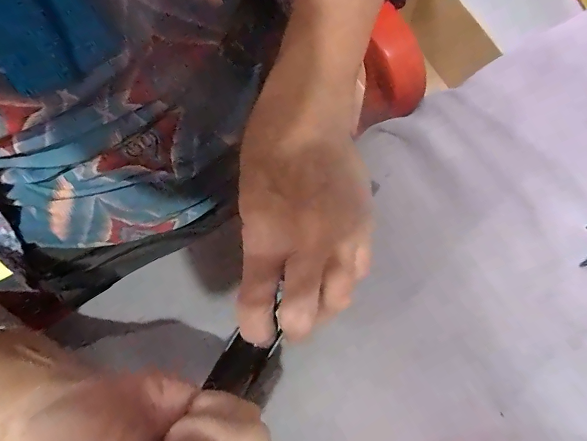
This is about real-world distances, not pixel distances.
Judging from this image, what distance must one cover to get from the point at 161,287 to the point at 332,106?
0.157 m

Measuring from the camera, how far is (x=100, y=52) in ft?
0.640

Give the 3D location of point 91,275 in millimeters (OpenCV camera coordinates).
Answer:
(-171, 46, 344)

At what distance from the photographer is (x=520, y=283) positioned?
246 millimetres

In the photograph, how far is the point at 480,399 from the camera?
0.235 metres

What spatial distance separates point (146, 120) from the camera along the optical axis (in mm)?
254

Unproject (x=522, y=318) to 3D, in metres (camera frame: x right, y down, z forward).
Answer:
(0.144, 0.061, 0.242)

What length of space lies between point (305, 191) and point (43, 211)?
21.0cm

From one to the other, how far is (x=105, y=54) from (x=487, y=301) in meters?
0.261

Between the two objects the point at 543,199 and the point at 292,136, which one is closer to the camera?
the point at 292,136

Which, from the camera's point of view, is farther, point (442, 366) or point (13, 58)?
point (442, 366)

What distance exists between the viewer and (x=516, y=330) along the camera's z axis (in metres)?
0.241

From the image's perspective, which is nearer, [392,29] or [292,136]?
[292,136]

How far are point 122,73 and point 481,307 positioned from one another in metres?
0.253

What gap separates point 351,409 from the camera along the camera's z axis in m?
0.236

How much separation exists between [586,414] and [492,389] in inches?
2.17

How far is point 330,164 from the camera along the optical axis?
20.3 cm

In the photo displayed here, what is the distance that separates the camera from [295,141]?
200 mm

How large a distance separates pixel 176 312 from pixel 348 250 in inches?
4.81

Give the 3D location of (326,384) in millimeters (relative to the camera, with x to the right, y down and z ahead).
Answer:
(21, 99, 240)

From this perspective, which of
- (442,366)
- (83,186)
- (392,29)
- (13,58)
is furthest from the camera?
(392,29)

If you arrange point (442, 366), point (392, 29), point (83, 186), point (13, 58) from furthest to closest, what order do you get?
point (392, 29)
point (83, 186)
point (442, 366)
point (13, 58)

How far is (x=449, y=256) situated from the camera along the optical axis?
0.829ft
